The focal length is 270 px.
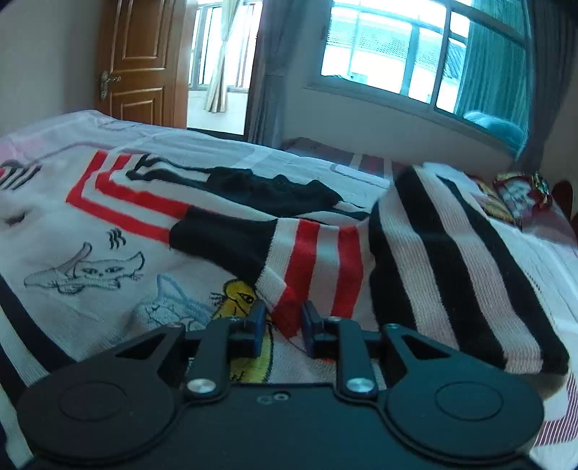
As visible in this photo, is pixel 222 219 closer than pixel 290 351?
No

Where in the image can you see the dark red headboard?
[564, 195]

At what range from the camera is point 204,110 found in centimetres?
309.4

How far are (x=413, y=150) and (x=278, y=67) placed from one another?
3.403 feet

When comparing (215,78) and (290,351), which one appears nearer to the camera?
(290,351)

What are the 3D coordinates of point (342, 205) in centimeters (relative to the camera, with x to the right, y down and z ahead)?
(6.4, -4.6, 29.1)

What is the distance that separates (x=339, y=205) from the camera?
0.956ft

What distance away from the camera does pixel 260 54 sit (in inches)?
55.72

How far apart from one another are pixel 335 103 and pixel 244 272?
5.645ft

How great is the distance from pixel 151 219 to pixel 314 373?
0.19 m

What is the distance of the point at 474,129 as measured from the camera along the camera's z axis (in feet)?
4.50

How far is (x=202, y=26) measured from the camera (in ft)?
8.29

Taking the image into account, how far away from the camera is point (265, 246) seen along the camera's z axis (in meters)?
0.20

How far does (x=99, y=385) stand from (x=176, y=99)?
2.38 meters

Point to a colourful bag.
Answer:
(517,195)

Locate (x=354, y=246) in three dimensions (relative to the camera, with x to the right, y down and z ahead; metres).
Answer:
(0.057, 0.000, 0.218)

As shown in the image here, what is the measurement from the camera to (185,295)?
0.524 feet

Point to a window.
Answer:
(415, 58)

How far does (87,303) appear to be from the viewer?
0.14 m

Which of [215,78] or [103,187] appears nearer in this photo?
[103,187]
